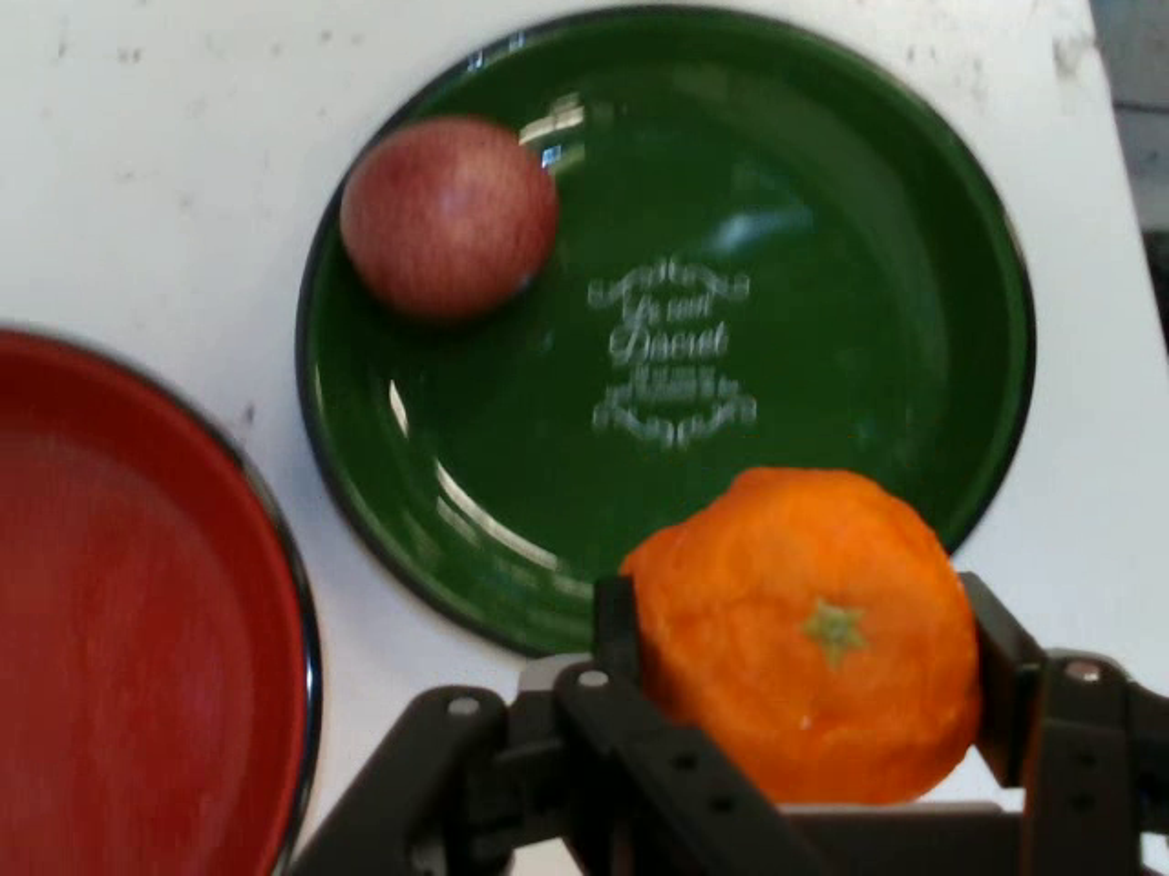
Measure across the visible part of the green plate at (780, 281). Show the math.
Real span ≈ 22.5 cm
Edge pixels: (304, 406), (1005, 216)
Apparent span = sqrt((1005 - 304)^2 + (406 - 216)^2) = 726 px
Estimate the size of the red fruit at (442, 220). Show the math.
Real span ≈ 6.4 cm
Edge pixels: (361, 278), (533, 157)
Apparent span = sqrt((533 - 361)^2 + (278 - 157)^2) = 210 px
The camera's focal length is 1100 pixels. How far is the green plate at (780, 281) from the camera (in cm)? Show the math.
Distance = focal length * real span / apparent span = 1100 * 22.5 / 726 = 34.1 cm
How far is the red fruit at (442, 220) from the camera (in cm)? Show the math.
Distance = focal length * real span / apparent span = 1100 * 6.4 / 210 = 33.5 cm
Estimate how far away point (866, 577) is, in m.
0.158
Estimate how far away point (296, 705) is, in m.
0.322
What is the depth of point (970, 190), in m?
0.352
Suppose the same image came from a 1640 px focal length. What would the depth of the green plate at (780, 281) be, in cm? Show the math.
Distance = focal length * real span / apparent span = 1640 * 22.5 / 726 = 50.8 cm
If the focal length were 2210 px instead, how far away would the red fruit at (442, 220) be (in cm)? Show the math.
Distance = focal length * real span / apparent span = 2210 * 6.4 / 210 = 67.4 cm
